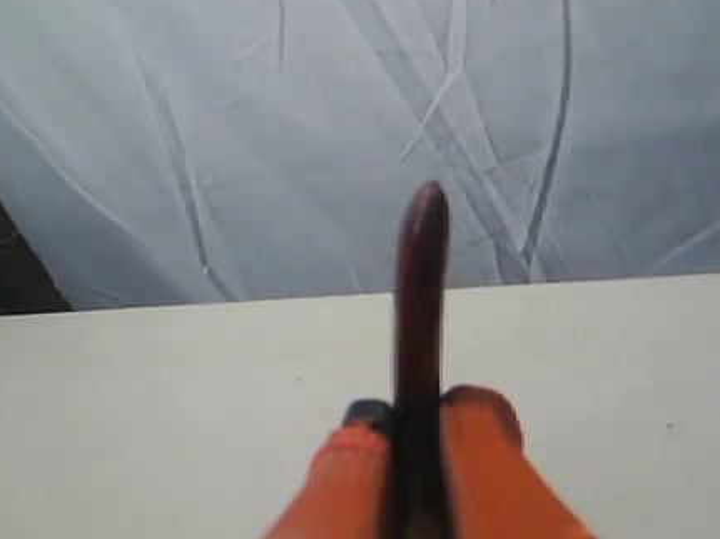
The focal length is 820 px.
<question>How far do you reckon the point at [281, 271] is from the point at [638, 386] (inches)? Tell me briefly.</question>
<answer>As the crow flies, the point at [281, 271] to the point at [638, 386] is 15.9 inches.</answer>
<question>How far do you reckon the point at [655, 169] is from the point at [388, 271] (inches)? Tell me briefly.</question>
<answer>As the crow flies, the point at [655, 169] to the point at [388, 271] is 8.9 inches.</answer>
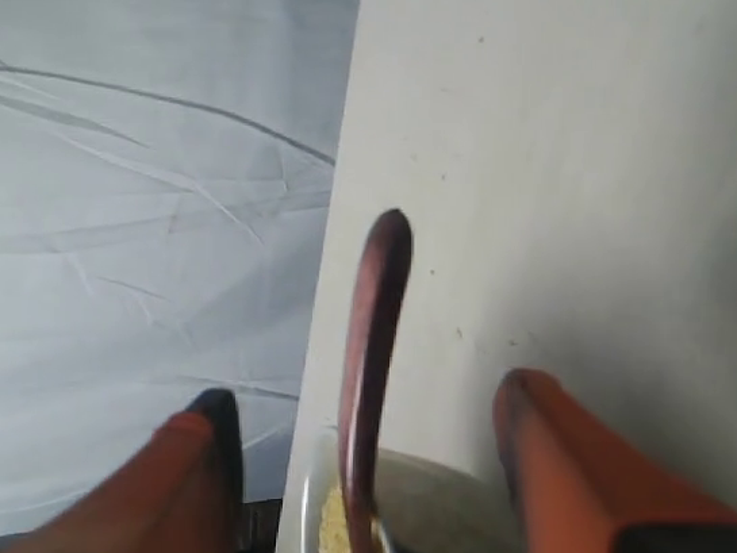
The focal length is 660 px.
<question>How far do you reckon the point at [387, 552] is from the point at [296, 275] (inches)? Tell me briefly.</question>
<answer>As the crow flies, the point at [387, 552] to the point at [296, 275] is 19.1 inches.</answer>
<question>How far do you reckon the point at [415, 171] is from the point at [46, 84] (inches)? Tell me briefly.</question>
<answer>As the crow flies, the point at [415, 171] to the point at [46, 84] is 11.7 inches.</answer>
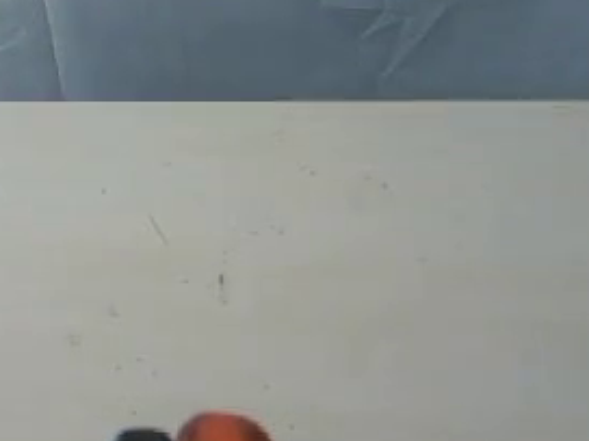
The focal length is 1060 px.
<question>How far do you reckon the point at [457, 156] is from the point at [310, 167] (inches)? Tell me briefly.</question>
<answer>As the crow flies, the point at [457, 156] to the point at [310, 167] is 3.3 inches.</answer>
<question>How far do you reckon the point at [451, 91] is from the point at [496, 383] (inches)? Tell me briefly.</question>
<answer>As the crow flies, the point at [451, 91] to the point at [496, 383] is 14.4 inches.</answer>
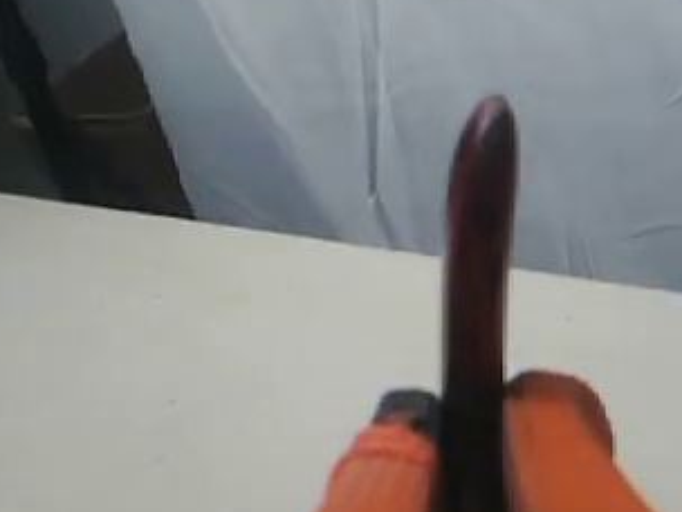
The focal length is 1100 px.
<question>How far do you reckon the point at [268, 28] is from the point at [378, 192] (inches)? Tell me briefly.</question>
<answer>As the crow flies, the point at [268, 28] to the point at [378, 192] is 5.0 inches.</answer>
<question>How far do you reckon the point at [427, 279] is from the point at [312, 77] (inches)? Tell me briefly.</question>
<answer>As the crow flies, the point at [427, 279] to the point at [312, 77] is 9.6 inches.</answer>
